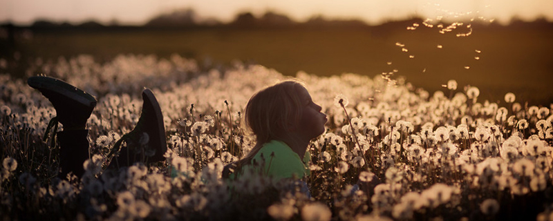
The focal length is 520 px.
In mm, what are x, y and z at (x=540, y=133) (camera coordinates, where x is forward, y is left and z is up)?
(4590, -2307, -203)

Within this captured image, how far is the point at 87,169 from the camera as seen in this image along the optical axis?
3.42m

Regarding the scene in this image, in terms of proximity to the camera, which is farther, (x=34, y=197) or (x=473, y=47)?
(x=473, y=47)

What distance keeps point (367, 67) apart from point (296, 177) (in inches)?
1101

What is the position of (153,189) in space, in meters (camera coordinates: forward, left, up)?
(3.02, 0.71, -0.45)

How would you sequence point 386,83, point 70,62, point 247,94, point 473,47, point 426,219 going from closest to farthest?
point 426,219, point 247,94, point 386,83, point 70,62, point 473,47

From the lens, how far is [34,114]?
6965mm

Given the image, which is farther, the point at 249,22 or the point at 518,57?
the point at 249,22

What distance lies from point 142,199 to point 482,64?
105ft

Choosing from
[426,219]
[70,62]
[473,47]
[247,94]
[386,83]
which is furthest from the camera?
[473,47]

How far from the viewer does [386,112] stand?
7.27 meters

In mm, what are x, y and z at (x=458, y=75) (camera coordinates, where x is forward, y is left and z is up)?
(25203, -8750, 1677)

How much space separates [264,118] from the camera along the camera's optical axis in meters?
4.05

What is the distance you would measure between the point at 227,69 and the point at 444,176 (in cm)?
1606

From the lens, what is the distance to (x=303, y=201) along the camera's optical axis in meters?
3.15

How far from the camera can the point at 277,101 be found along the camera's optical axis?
13.1 feet

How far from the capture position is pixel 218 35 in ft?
211

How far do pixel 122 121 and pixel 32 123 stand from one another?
1.25 m

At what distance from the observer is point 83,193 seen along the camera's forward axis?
10.7 feet

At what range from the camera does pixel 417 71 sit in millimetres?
28453

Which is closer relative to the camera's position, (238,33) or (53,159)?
(53,159)

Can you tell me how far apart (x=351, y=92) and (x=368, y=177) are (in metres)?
8.53

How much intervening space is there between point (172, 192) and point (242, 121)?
1.15 m
